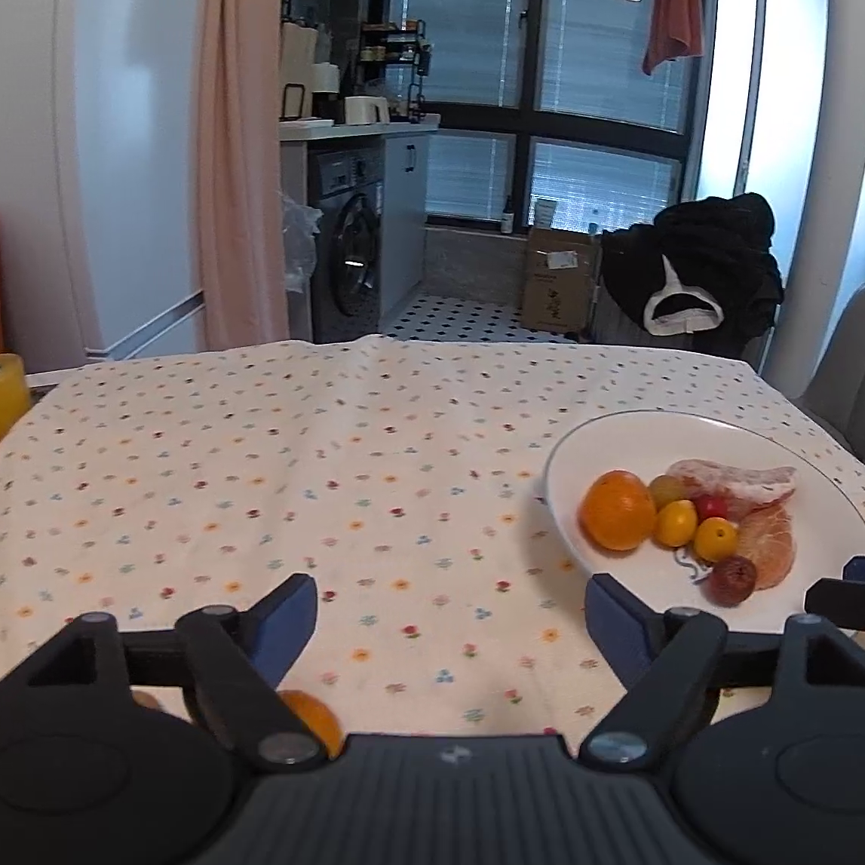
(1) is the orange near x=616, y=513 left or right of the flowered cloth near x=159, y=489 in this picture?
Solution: right
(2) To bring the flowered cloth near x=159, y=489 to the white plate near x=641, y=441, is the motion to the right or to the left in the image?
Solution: right
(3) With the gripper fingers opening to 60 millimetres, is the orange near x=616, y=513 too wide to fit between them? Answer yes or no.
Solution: No
